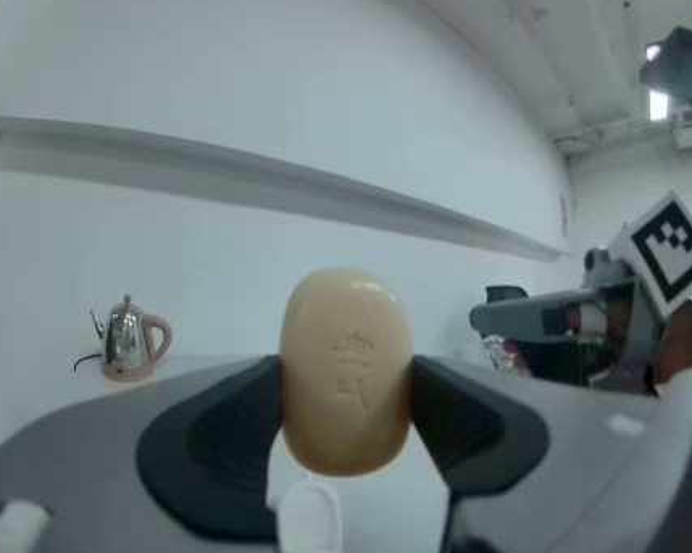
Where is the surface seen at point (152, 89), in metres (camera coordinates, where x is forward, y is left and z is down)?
(0.464, 0.570, -0.529)

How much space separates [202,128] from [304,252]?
21.85 inches

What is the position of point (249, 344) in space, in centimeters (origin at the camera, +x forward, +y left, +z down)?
(85.7, 35.3, 25.6)

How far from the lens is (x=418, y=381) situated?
89mm

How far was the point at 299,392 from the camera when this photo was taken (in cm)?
8.9

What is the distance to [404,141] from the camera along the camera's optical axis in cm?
96.2

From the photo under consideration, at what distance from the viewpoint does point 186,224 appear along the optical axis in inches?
27.56

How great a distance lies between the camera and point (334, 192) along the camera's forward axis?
0.962 metres

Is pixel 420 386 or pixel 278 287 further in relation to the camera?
pixel 278 287

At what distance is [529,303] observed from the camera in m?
0.154

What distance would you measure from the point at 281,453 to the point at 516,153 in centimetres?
241.1

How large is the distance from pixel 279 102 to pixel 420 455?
103.9cm

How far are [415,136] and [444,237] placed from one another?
1.986 feet

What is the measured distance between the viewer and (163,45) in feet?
1.455

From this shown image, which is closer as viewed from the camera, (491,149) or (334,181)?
(334,181)

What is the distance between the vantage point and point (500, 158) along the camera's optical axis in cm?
146.9

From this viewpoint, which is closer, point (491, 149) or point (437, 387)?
point (437, 387)

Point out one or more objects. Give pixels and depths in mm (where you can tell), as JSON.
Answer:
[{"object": "soap", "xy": [344, 370], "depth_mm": 87}, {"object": "dish", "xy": [310, 539]}]
